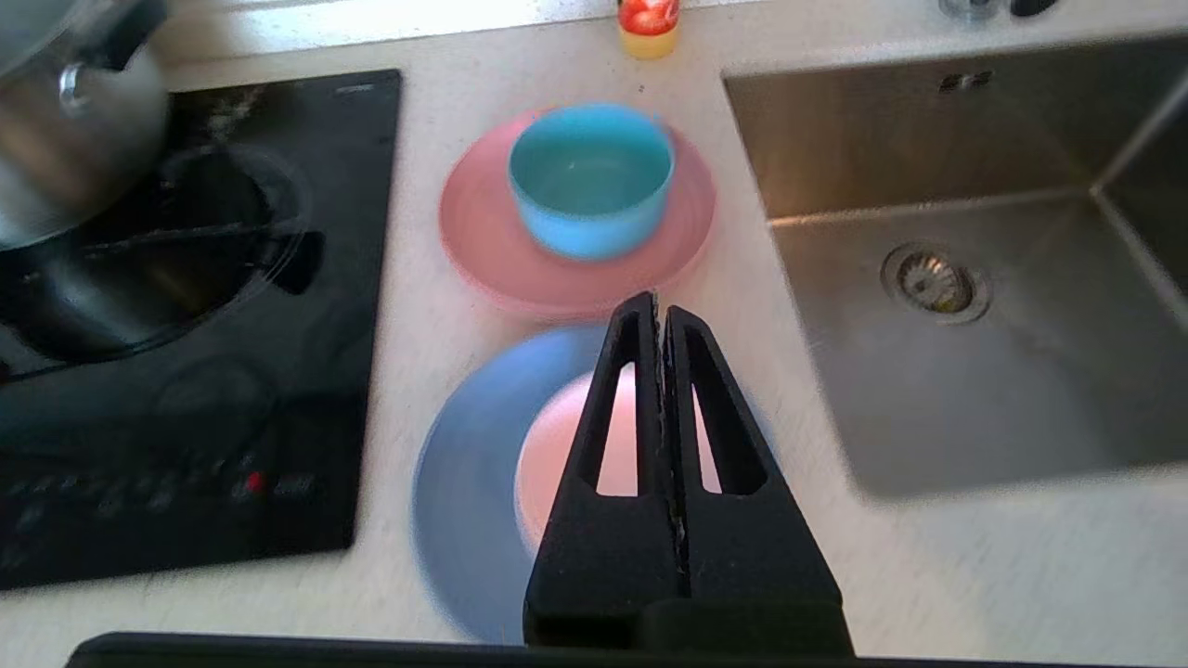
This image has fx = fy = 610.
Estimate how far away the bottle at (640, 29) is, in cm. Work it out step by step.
Actual size ≈ 5.6 cm
Opposite edges: (619, 29), (677, 29)
Apparent size = 677 - 619 = 58 px
Distance = focal length × actual size / apparent size = 610 × 5.6 / 58 = 58.9 cm
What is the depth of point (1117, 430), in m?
0.589
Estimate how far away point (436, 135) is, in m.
0.555
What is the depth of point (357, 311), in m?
0.457
